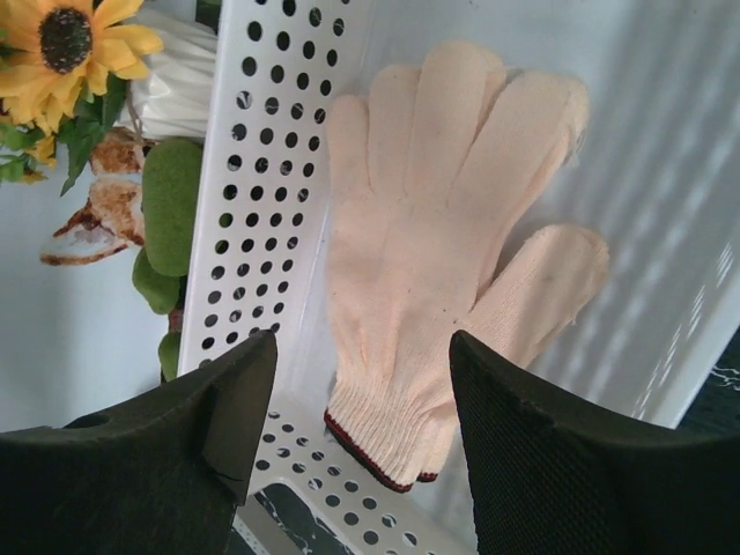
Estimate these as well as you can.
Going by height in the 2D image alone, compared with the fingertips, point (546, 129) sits higher.
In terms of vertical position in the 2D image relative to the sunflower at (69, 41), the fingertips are further down.
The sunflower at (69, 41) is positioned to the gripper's left.
